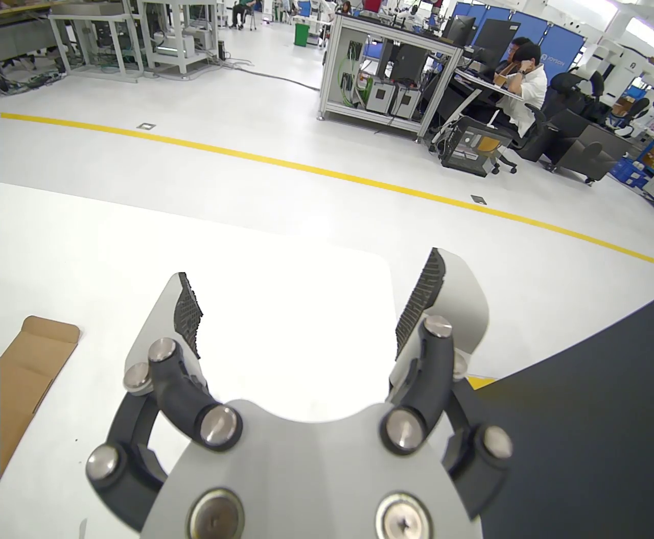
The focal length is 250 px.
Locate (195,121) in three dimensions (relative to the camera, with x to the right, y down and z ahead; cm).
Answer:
(-110.9, -130.5, 218.5)

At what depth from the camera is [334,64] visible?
7.574 feet

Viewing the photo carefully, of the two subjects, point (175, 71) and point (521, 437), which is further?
point (175, 71)

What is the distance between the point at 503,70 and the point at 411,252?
7.135 feet

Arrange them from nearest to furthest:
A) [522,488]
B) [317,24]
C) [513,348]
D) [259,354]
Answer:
[259,354], [522,488], [513,348], [317,24]

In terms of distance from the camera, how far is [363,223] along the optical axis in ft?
5.161

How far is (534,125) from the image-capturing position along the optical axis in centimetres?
239.7

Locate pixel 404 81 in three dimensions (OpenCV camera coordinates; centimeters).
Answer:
(97.4, -203.0, 260.3)

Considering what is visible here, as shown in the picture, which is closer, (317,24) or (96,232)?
(96,232)

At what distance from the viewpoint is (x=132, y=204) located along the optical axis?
1395 millimetres

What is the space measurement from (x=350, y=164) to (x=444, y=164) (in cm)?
104.0

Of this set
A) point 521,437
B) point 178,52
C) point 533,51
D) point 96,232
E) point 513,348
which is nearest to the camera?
point 96,232

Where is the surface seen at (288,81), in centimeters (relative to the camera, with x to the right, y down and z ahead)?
(-41.0, -264.4, 343.1)

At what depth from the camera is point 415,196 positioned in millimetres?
1898

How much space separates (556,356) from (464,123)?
2.337 meters

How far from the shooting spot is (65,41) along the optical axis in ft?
8.985

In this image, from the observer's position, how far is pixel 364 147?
232.5 cm

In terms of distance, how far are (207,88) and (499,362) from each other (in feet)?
12.197

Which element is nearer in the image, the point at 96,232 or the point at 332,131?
the point at 96,232

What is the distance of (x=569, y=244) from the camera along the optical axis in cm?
187.5

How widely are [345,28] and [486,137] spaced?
165.1cm

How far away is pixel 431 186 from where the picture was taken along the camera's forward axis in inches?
80.43

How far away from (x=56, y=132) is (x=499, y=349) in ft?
11.171
